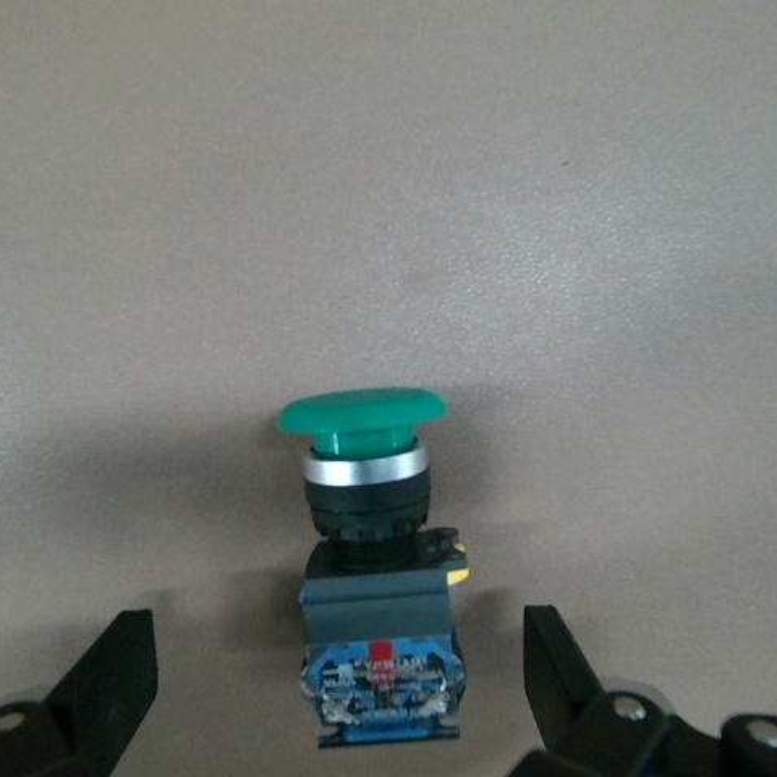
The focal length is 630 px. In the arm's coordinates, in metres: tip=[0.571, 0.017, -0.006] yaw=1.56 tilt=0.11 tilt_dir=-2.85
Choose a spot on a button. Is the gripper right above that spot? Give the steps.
Button: pixel (363, 534)
Where the gripper would land: (339, 619)
Gap right in the image ~ 0.009 m
Gap up in the image ~ 0.028 m
Image right, in the arm's axes = (cos(yaw), sin(yaw)) = (cos(1.56), sin(1.56)) = (0.011, 1.000)
Image up, in the arm's axes = (-sin(yaw), cos(yaw)) = (-1.000, 0.011)
Move = gap right * image right + gap up * image up = 0.009 * (0.011, 1.000) + 0.028 * (-1.000, 0.011) = (-0.028, 0.009) m
New position = tip + move = (0.571, 0.017) + (-0.028, 0.009) = (0.543, 0.026) m
Distance to move = sqrt((-0.028)**2 + 0.009**2) = 0.029 m
Lined up (within 0.02 m)? 0.029 >= 0.02, so no
